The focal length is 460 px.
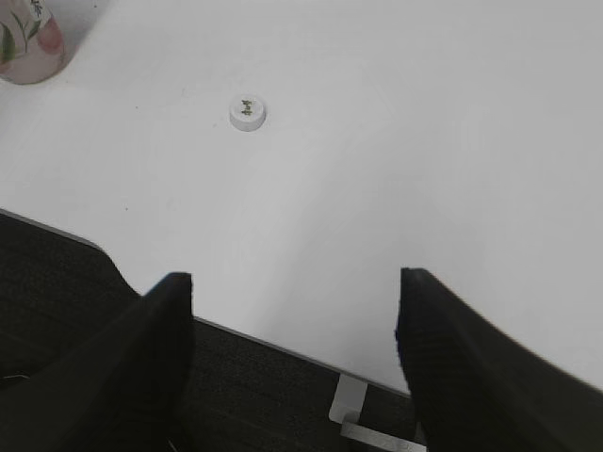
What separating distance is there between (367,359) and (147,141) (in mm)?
231

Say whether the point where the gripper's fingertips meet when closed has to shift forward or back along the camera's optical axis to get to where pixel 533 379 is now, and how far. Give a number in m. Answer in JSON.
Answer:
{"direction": "back", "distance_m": 0.049}

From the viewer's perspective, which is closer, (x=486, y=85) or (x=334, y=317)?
(x=334, y=317)

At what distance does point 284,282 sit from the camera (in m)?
0.328

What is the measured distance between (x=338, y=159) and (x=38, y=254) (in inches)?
35.42

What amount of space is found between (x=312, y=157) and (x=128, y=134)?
0.477ft

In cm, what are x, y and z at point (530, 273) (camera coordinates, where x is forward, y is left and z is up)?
(35.0, -17.1, -4.9)

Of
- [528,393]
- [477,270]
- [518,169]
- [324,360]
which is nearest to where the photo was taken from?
[528,393]

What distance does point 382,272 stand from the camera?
33.9 cm

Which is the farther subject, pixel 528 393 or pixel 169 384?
pixel 169 384

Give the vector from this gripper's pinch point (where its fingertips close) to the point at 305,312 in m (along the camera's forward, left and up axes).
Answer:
(0.201, -0.003, -0.047)

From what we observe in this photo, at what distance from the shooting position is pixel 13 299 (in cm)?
98.0

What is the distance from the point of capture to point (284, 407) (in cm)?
93.9

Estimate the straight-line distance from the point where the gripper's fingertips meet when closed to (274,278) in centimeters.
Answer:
21.1

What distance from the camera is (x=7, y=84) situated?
1.214 feet

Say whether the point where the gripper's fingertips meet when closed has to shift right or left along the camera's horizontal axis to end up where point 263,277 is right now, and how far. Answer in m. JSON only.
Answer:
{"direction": "left", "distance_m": 0.028}

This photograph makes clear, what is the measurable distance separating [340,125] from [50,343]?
2.818ft

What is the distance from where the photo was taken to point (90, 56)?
0.390 m

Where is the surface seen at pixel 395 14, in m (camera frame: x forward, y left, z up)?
(0.442, -0.087, 0.185)

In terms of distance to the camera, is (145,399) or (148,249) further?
(148,249)

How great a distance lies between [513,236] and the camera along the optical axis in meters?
0.361

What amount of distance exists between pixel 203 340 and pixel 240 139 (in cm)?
70.5

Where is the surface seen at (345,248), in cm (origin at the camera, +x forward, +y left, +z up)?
(34.4, -3.1, -2.9)

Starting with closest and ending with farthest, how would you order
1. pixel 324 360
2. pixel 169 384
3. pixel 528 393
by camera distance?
pixel 528 393 → pixel 169 384 → pixel 324 360

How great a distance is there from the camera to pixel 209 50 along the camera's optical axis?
15.91 inches

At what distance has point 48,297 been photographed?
38.88 inches
